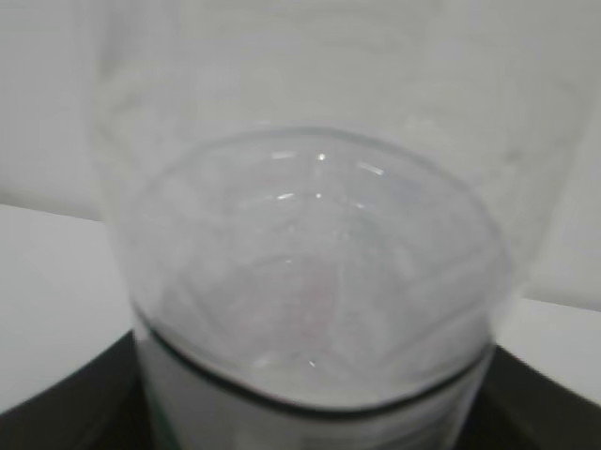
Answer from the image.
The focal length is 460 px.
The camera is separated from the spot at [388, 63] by 0.308 m.
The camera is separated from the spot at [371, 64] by 0.308 m.
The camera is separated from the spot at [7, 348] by 0.284 m.
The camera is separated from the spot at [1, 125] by 0.397 m.
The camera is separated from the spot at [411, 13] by 0.301 m.
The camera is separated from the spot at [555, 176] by 0.340 m.
